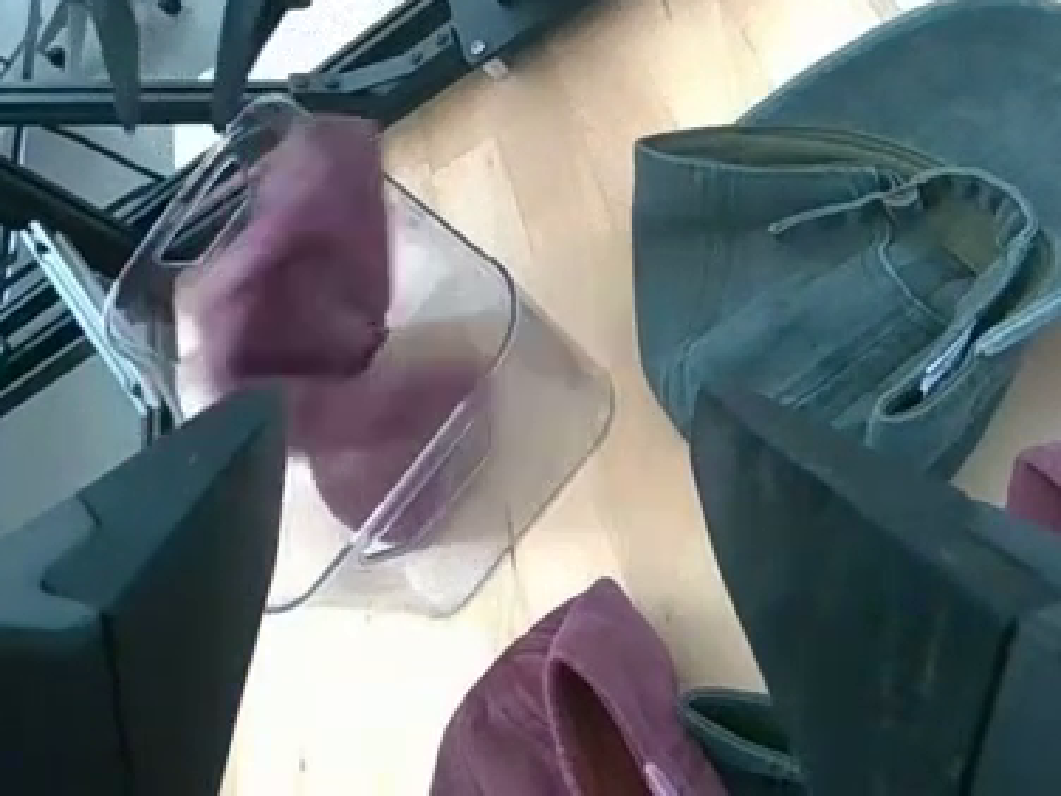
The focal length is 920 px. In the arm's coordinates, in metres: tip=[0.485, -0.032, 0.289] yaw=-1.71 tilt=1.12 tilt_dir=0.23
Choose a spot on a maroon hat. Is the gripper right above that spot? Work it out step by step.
Maroon hat: at (565, 726)
Where the gripper would land: (954, 769)
Offset right in the image ≈ -0.095 m
Offset up in the image ≈ 0.011 m
Image right, in the arm's axes = (cos(yaw), sin(yaw)) = (cos(-1.71), sin(-1.71)) = (-0.139, -0.990)
Image up, in the arm's axes = (-sin(yaw), cos(yaw)) = (0.990, -0.139)
Move = offset right × image right + offset up × image up = -0.095 × (-0.139, -0.990) + 0.011 × (0.990, -0.139) = (0.024, 0.093) m
New position = tip + move = (0.485, -0.032) + (0.024, 0.093) = (0.509, 0.061) m
Length of the move = √(0.024² + 0.093²) = 0.096 m
Lined up (within 0.02 m)? 0.096 ≥ 0.02, so no
